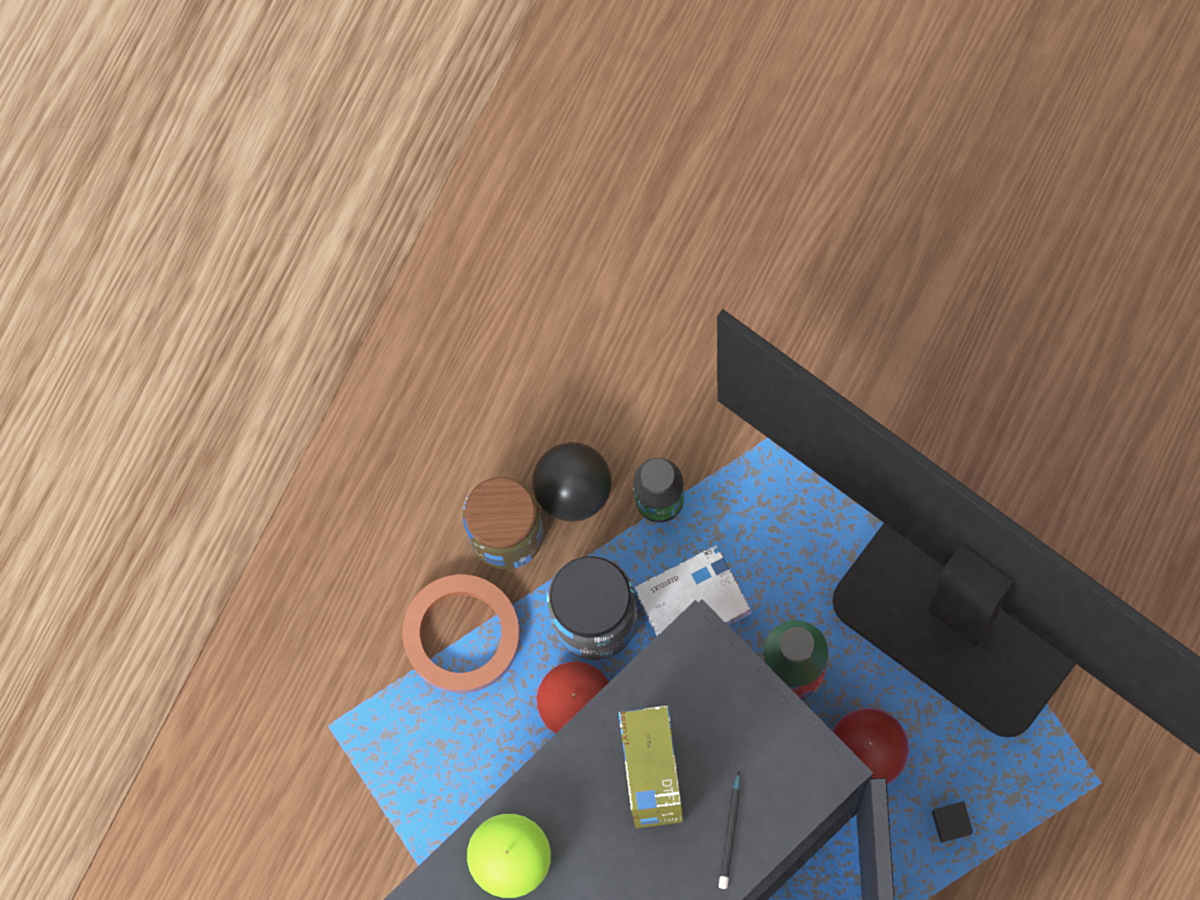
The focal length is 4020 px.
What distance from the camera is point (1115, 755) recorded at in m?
3.699

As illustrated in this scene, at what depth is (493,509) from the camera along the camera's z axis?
11.923 ft

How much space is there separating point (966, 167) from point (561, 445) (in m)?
0.473

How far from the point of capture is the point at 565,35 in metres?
3.840

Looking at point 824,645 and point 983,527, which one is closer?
point 983,527

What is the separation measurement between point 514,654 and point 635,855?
40.5cm

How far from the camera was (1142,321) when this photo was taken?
12.376ft

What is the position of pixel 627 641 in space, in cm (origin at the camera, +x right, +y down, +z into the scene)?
(2.5, 17.6, 370.6)

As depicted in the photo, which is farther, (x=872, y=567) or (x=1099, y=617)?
(x=872, y=567)

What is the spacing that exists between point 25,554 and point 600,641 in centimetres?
105.1

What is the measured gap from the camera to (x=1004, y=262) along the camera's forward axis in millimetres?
3786

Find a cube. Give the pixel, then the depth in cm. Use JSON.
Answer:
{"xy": [952, 822], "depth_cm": 366.2}

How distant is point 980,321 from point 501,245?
0.457 meters

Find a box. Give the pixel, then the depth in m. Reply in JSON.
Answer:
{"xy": [650, 766], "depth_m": 3.201}

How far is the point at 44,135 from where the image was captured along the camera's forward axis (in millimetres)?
4528

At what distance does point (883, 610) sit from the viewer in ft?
12.201

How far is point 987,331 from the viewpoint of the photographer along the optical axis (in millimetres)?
3775

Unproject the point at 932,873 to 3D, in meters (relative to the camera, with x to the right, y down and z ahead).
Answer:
(0.305, 0.388, 3.683)
